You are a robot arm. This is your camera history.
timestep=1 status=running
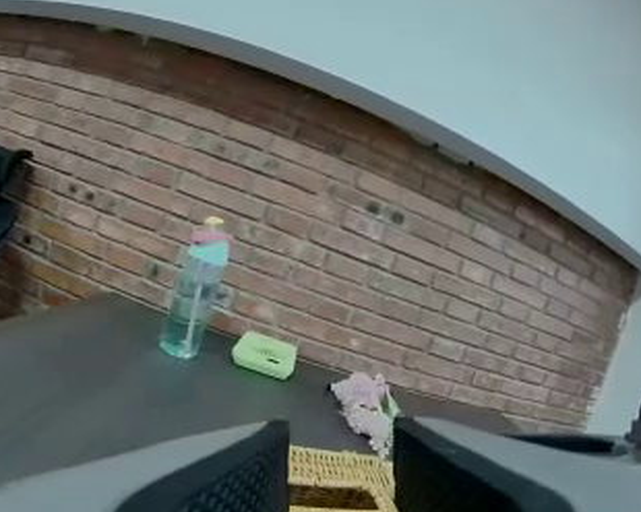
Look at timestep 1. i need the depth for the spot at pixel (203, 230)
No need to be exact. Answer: Close to 569 mm.
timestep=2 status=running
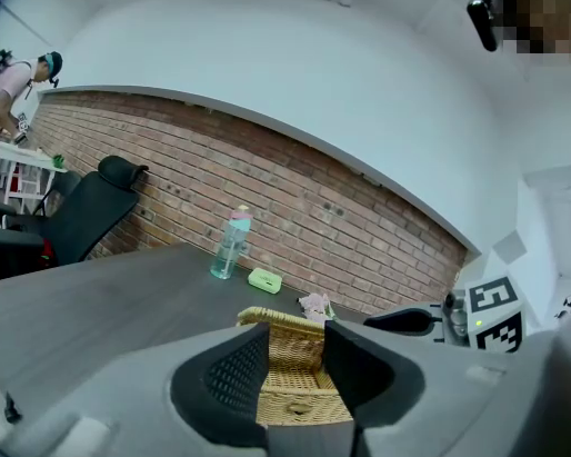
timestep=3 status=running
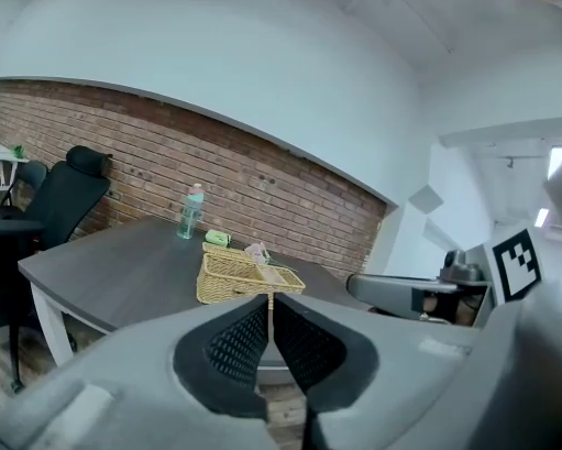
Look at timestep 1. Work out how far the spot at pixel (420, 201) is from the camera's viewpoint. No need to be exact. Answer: Around 825 mm.
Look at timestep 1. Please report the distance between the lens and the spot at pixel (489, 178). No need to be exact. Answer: Estimated at 839 mm.
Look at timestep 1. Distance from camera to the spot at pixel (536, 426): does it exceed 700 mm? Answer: yes
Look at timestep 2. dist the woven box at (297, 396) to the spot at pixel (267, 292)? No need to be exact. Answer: About 491 mm apart.
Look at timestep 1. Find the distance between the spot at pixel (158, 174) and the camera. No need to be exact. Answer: The spot at pixel (158, 174) sits about 773 mm away.
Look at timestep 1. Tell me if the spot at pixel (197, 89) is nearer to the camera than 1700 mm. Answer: yes
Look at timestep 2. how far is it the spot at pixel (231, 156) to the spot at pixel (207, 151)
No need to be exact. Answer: Straight line: 138 mm.
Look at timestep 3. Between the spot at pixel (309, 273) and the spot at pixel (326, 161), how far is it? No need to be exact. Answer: Around 700 mm.
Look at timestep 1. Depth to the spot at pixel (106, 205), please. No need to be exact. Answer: The depth is 763 mm.
